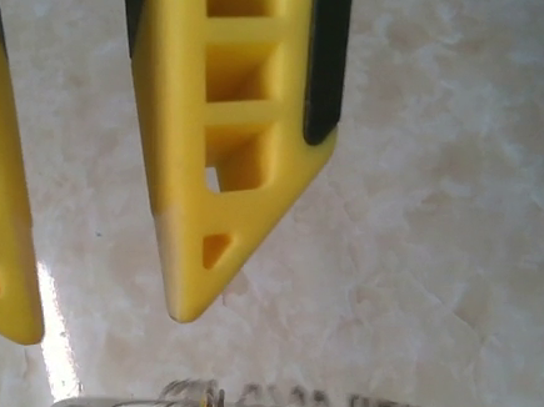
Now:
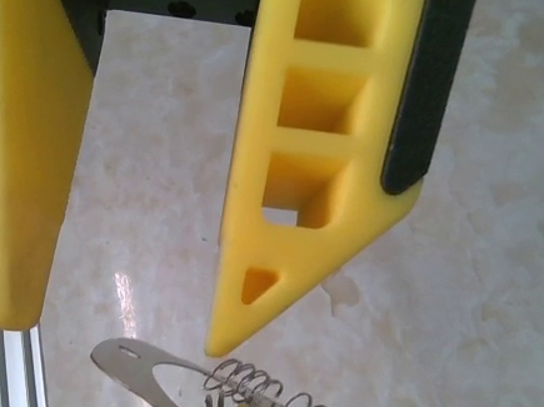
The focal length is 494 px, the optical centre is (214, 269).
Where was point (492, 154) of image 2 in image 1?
[365, 146]
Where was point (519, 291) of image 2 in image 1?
[389, 274]
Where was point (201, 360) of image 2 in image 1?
[100, 354]
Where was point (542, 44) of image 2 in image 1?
[407, 43]
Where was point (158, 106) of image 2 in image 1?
[48, 99]
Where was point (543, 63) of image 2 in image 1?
[408, 61]
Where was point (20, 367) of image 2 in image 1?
out of view
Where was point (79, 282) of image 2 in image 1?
out of view
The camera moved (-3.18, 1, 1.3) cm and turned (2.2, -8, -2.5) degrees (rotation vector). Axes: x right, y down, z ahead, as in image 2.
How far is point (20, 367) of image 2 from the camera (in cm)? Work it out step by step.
Match in image 1: out of view, so can't triangulate
Depth ≈ 46.3 cm
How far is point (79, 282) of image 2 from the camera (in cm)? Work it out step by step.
Match in image 1: out of view, so can't triangulate
Depth ≈ 47.1 cm
